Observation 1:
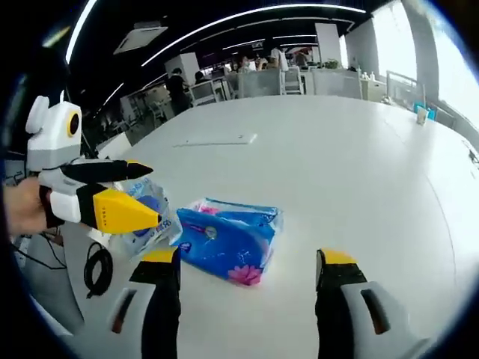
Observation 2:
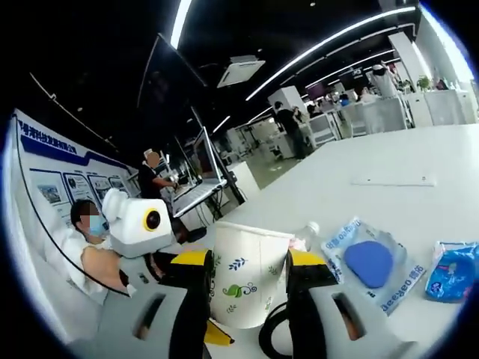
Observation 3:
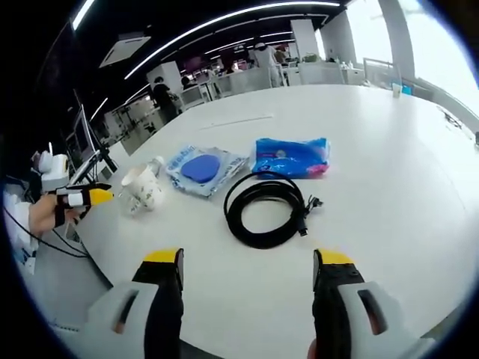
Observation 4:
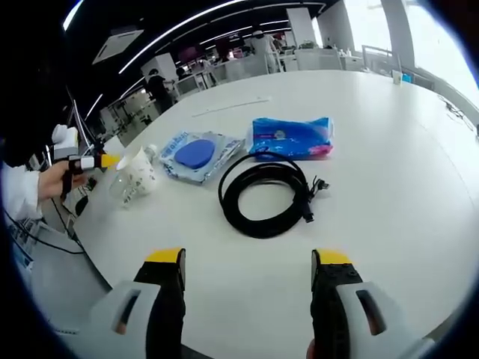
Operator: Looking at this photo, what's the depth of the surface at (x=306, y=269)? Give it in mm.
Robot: 122 mm
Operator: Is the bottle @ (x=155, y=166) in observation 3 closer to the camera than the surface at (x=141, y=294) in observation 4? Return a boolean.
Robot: false
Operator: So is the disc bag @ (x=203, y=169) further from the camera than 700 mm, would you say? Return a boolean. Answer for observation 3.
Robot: false
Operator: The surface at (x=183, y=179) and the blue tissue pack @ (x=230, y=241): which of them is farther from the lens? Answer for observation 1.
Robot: the surface at (x=183, y=179)
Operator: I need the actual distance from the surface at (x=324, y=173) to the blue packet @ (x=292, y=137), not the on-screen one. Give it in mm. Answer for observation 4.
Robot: 88 mm
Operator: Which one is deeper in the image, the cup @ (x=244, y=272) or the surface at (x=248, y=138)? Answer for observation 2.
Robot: the surface at (x=248, y=138)
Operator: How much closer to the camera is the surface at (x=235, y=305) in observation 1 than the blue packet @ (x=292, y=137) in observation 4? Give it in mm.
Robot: 117 mm
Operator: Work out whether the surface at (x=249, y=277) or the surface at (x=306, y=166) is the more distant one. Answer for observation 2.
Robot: the surface at (x=306, y=166)
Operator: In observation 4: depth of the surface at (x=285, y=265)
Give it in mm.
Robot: 130 mm
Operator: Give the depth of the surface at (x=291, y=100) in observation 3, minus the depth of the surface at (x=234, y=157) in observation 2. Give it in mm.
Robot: -4657 mm
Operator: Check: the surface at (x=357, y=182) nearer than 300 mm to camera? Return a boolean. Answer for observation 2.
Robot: false
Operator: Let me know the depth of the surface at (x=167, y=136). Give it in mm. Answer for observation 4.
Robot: 480 mm
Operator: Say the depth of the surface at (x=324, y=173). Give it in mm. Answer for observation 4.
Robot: 192 mm
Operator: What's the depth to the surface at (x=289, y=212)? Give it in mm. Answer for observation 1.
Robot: 211 mm
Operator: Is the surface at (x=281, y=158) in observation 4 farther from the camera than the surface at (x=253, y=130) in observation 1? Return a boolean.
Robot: false
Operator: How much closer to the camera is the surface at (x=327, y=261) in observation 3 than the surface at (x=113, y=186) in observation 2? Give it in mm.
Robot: 2498 mm
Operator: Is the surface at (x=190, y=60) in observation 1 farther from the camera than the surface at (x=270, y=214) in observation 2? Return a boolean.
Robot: true
